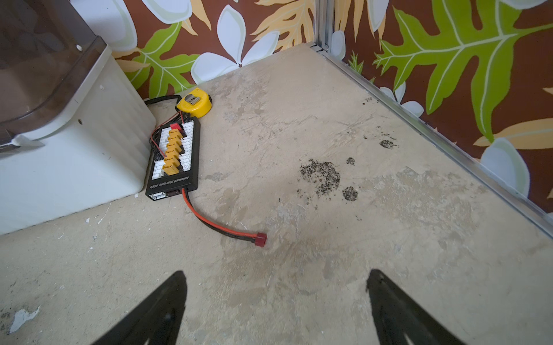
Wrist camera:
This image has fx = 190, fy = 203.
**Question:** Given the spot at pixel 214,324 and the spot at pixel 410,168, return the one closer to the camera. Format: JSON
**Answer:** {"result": "spot at pixel 214,324"}

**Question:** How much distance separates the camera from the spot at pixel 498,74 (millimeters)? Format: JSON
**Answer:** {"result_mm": 233}

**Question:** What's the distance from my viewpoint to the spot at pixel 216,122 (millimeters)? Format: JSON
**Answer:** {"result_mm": 359}

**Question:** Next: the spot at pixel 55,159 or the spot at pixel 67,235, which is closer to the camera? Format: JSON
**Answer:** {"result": "spot at pixel 55,159"}

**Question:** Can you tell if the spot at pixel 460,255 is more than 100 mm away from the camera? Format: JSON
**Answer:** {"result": true}

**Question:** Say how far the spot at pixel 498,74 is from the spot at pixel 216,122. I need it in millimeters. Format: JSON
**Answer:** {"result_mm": 399}

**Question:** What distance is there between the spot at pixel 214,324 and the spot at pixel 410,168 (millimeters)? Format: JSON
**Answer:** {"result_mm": 284}

